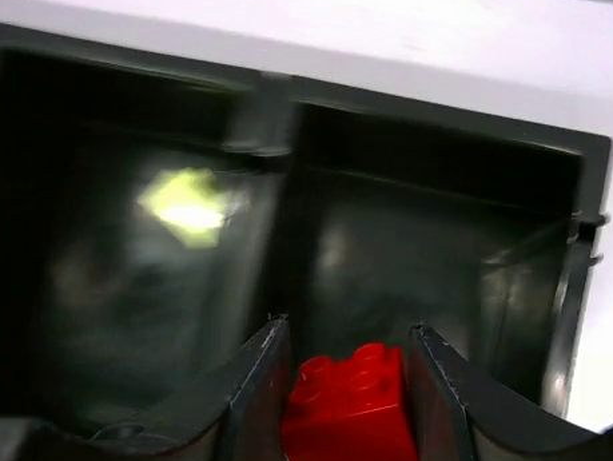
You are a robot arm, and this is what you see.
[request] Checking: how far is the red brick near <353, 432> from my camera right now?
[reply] 10.8 cm
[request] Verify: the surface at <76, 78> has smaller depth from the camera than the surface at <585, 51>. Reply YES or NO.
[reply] YES
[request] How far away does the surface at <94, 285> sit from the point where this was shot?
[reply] 25.7 cm
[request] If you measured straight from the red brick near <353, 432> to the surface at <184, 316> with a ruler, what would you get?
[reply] 15.9 cm
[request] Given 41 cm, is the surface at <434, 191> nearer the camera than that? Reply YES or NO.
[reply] YES
